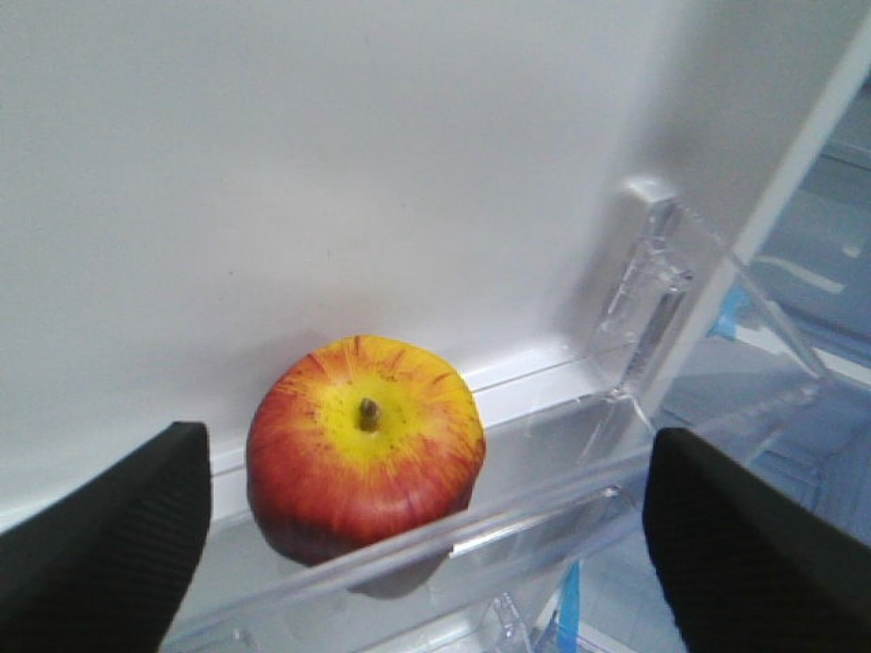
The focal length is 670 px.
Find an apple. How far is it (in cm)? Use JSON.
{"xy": [364, 452], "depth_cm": 17.4}
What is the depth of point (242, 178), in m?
0.17
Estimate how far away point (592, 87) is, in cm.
19.1
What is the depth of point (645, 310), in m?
0.25
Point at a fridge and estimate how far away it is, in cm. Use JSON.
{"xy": [603, 203], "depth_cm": 22.9}
